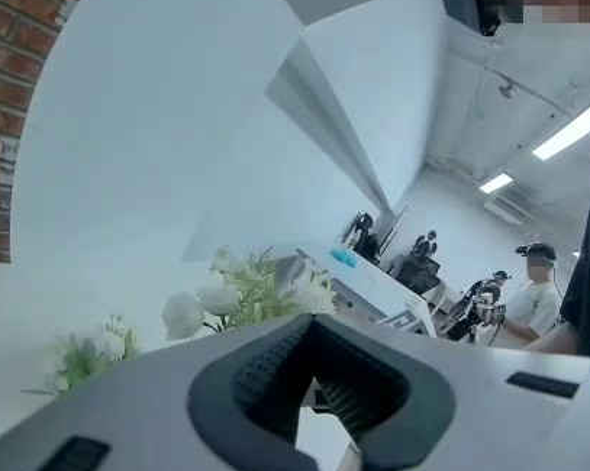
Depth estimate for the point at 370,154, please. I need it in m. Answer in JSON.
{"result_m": 1.216}
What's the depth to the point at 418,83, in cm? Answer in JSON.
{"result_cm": 119.0}
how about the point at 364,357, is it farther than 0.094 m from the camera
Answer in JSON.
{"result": false}
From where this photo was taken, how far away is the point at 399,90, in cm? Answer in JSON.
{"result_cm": 102.8}
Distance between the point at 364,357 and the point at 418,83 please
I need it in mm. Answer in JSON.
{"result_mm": 1791}
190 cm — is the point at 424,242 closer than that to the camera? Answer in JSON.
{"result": false}
